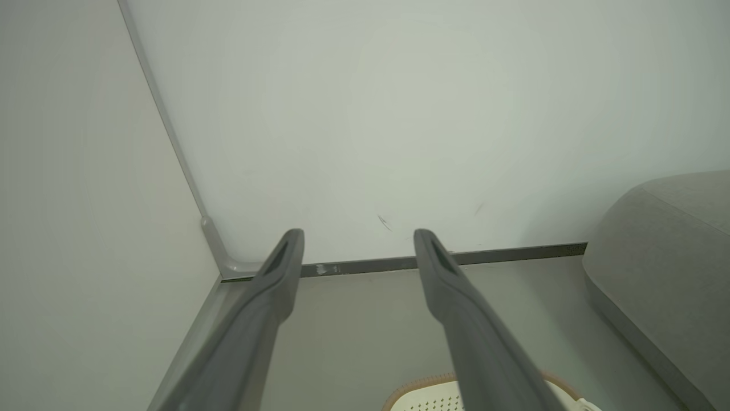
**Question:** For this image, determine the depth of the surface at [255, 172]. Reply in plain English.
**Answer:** 0.740 m, roughly.

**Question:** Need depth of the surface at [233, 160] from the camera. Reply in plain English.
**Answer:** 0.726 m from the camera.

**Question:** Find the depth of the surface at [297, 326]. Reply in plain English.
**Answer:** 0.734 m or so.

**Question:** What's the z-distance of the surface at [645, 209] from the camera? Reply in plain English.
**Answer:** Roughly 0.506 m.

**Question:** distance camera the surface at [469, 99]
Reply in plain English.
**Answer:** Estimated at 0.648 m.

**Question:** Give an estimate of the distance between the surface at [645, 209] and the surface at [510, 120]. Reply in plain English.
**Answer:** Around 0.332 m, point to point.

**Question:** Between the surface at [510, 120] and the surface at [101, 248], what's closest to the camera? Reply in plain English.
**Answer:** Pretty sure it's the surface at [101, 248].

